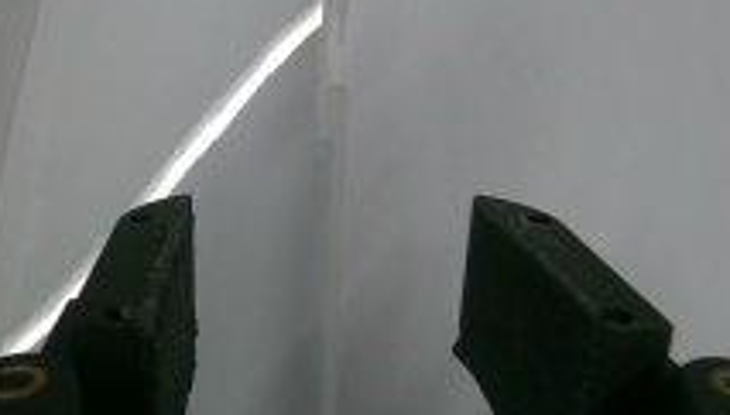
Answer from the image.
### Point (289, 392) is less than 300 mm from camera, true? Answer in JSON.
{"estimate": true}

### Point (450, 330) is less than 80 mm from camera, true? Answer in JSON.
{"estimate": false}

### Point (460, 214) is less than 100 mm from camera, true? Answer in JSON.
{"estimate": false}

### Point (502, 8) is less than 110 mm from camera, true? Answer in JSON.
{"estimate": false}

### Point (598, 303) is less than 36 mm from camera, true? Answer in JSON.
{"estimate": false}

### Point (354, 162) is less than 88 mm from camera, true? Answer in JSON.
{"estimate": false}

